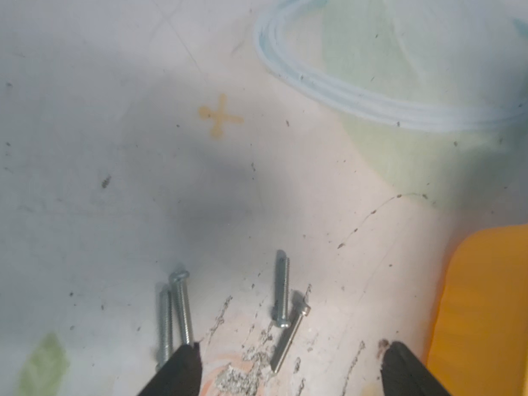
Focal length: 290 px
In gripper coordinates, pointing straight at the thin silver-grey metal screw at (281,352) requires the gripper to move down.
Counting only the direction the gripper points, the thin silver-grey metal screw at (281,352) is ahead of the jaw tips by 0.035 m.
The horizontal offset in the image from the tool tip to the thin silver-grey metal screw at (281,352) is 0.005 m to the left.
